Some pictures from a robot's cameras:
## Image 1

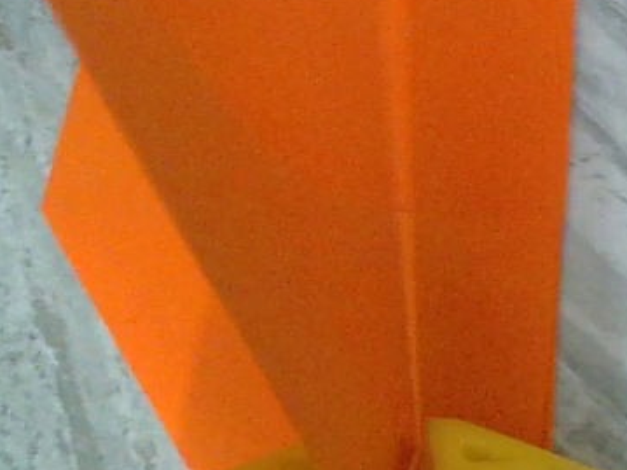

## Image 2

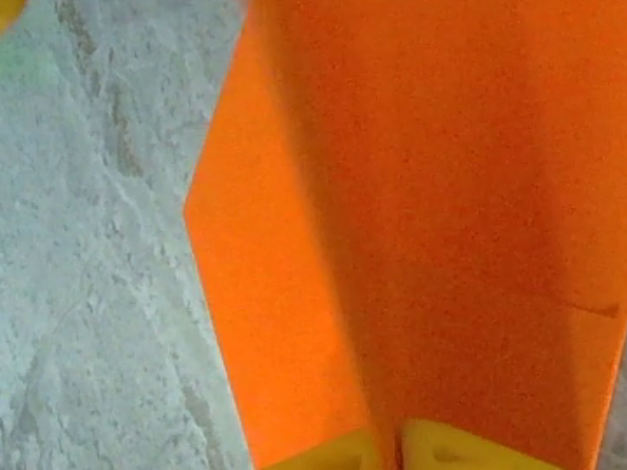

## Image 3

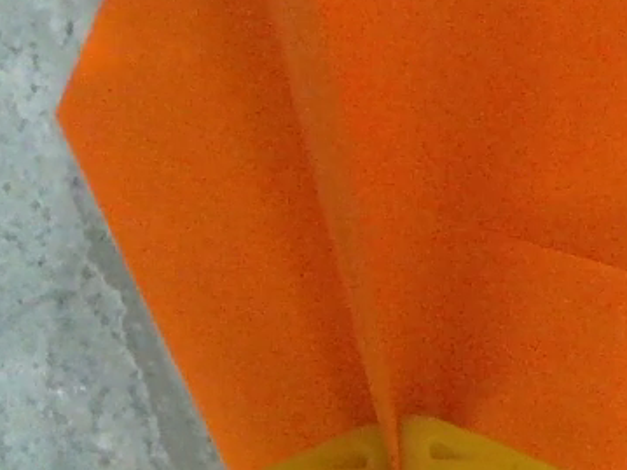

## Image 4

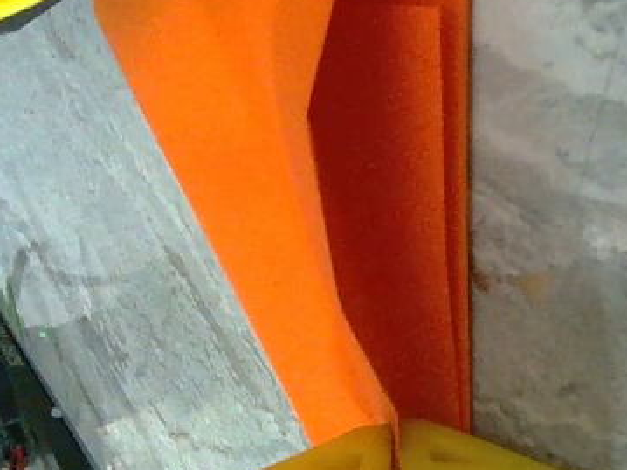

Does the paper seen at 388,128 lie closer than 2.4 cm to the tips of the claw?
no

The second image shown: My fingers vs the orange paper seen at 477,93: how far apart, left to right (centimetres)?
right: 1.4

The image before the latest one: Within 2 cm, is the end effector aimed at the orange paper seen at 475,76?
no

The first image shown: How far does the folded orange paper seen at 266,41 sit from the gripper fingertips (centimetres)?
7.3

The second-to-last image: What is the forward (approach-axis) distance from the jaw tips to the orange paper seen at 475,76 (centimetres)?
3.2

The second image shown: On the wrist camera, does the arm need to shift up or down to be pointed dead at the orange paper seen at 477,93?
up

